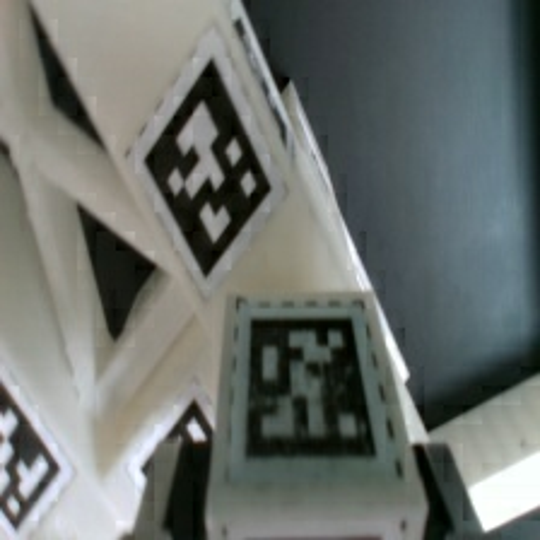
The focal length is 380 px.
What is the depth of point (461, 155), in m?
0.183
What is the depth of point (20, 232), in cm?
10.9
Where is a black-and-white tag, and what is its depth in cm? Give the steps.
Location: (203, 160)
Endpoints: (149, 189), (261, 140)
Size in pixels = √((261 - 149)² + (189 - 140)²) = 122 px
Actual size ≈ 2.6 cm
Depth = focal length · actual size / size in pixels = 380 · 2.6 / 122 = 8.1 cm
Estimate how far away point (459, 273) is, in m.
0.197
